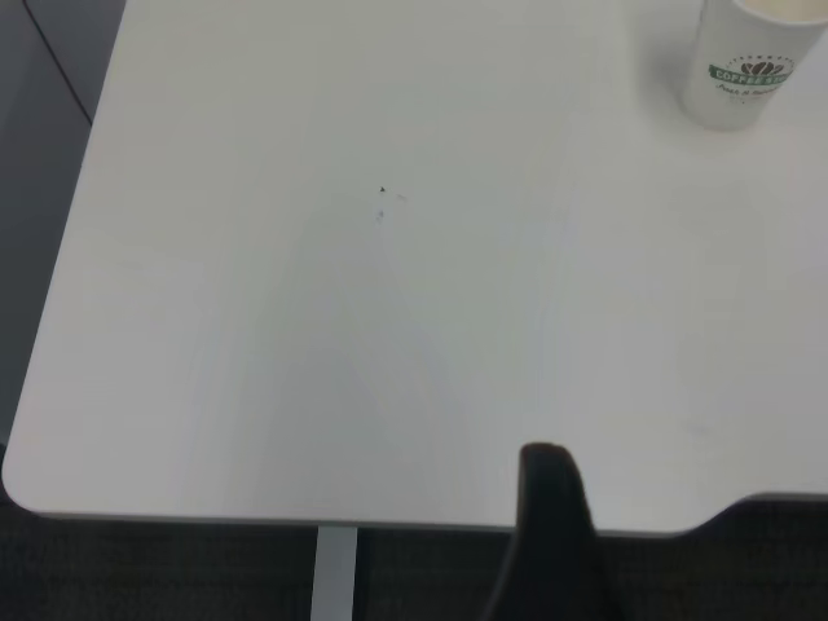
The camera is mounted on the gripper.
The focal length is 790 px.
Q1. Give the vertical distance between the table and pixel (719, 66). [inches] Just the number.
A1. 2.4

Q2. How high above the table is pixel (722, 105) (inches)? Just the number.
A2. 1.1

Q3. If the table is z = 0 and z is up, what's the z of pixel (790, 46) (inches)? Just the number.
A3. 3.8

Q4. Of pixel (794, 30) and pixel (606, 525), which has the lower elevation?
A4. pixel (606, 525)

